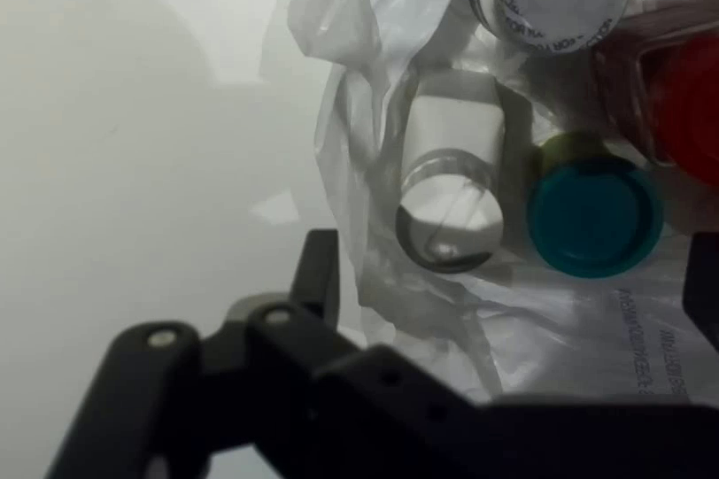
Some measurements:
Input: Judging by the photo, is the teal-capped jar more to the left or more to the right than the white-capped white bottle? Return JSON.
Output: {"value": "right"}
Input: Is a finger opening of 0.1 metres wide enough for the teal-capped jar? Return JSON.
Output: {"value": true}
